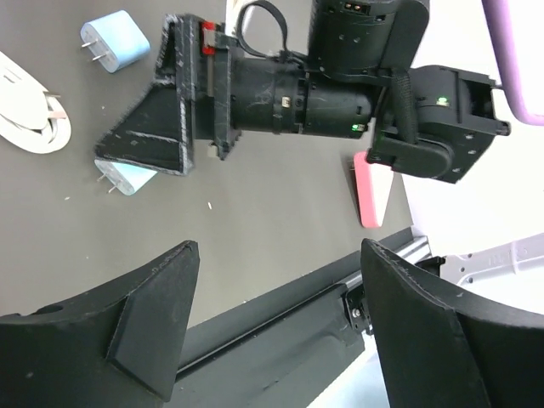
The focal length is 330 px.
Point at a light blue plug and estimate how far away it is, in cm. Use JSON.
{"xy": [114, 38], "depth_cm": 29.8}
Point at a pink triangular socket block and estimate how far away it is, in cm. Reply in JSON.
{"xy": [372, 178], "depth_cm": 59.0}
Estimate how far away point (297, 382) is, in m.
0.42
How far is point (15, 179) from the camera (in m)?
0.25
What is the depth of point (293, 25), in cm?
56.2
